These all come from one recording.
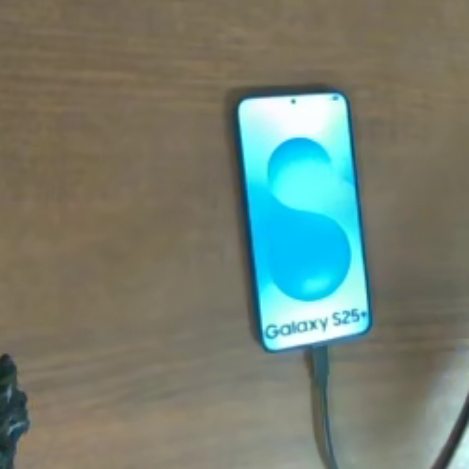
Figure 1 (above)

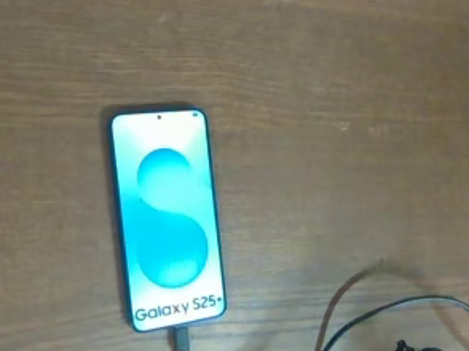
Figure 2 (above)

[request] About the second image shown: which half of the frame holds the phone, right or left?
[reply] left
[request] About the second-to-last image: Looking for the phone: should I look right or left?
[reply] right
